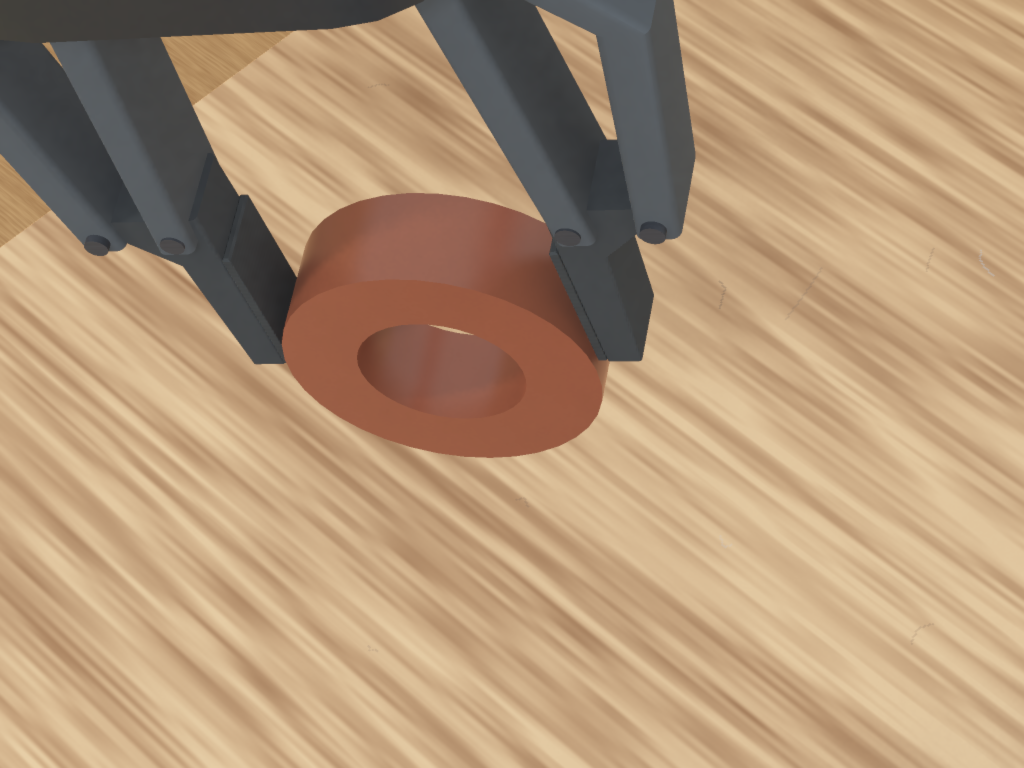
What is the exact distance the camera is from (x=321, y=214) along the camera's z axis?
903 millimetres

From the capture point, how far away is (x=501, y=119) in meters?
0.481

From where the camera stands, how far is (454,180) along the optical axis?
90.5cm

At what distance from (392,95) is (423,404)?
37.5cm

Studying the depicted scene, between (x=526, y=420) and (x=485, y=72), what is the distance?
0.107 meters

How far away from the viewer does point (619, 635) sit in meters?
0.796

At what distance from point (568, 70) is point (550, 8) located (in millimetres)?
43

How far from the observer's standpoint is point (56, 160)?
0.520m

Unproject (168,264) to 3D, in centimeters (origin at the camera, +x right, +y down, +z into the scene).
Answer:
(-10.3, -3.6, 89.8)

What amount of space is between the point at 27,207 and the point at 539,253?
1.711 metres

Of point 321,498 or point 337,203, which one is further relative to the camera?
point 337,203

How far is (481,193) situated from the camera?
35.43 inches

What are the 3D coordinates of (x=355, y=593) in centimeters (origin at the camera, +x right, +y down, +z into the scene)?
(-4.3, 5.7, 81.5)

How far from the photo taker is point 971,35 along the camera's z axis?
0.915m

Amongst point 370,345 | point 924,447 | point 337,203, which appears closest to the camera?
point 370,345

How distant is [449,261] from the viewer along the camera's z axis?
20.86 inches

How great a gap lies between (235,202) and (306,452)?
0.308 metres

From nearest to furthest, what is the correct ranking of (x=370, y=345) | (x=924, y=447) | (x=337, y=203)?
(x=370, y=345) → (x=924, y=447) → (x=337, y=203)

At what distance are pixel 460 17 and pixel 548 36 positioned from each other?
3.4cm

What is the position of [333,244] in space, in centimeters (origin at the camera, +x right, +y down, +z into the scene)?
(-3.2, -2.5, 54.3)

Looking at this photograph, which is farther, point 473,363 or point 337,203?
point 337,203

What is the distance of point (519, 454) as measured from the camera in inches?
22.60
